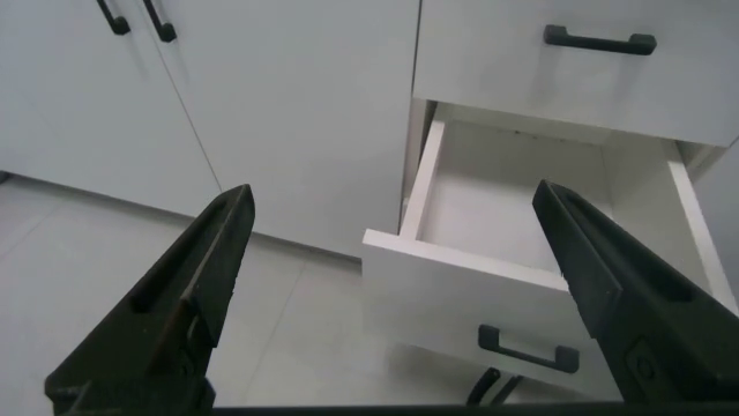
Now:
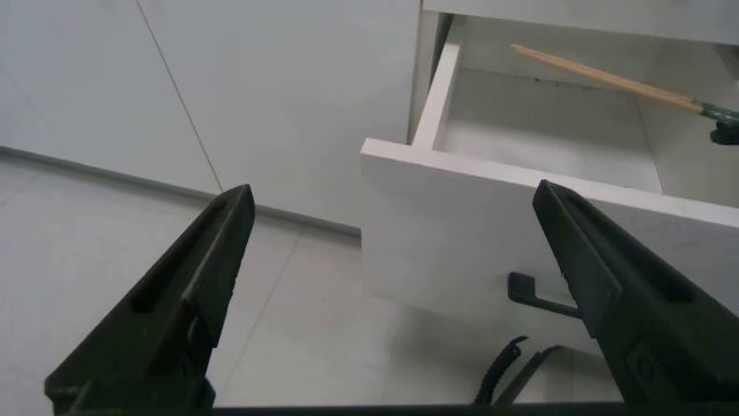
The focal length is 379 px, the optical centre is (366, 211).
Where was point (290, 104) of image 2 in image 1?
[299, 159]
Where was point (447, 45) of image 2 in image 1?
[434, 122]
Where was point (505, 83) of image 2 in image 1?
[488, 136]
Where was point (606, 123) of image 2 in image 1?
[575, 175]
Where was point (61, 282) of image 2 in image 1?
[89, 305]
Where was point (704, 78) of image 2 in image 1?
[649, 151]
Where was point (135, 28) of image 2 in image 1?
[165, 94]
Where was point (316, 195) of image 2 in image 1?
[321, 231]
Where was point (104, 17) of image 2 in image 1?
[139, 85]
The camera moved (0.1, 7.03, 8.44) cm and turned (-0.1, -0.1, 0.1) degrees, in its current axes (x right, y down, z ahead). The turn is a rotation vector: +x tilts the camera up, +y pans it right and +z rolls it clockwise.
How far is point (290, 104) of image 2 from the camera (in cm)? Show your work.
Match in image 1: (299, 159)
Lens distortion: small
Corrected for the turn = (299, 159) rotated by (0.1, 0.1, -0.1) degrees = (300, 158)
Shift in y = 158 − 104 = 54 px
Pixels from centre = 158 − 211 = -53 px
Depth = (focal length × move down − pixels from centre × move ahead) / shift = (379 × 7.03 − (-53) × 8.44) / 54 = (2664.37 − (-447.32)) / 54 = 3111.69 / 54 = 57.6 cm
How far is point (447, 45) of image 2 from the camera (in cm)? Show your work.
Match in image 1: (434, 122)
Lens distortion: small
Corrected for the turn = (434, 122) rotated by (0.1, 0.1, -0.1) degrees = (435, 121)
Shift in y = 121 − 45 = 76 px
Pixels from centre = 121 − 211 = -90 px
Depth = (focal length × move down − pixels from centre × move ahead) / shift = (379 × 7.03 − (-90) × 8.44) / 76 = (2664.37 − (-759.6)) / 76 = 3423.97 / 76 = 45.1 cm
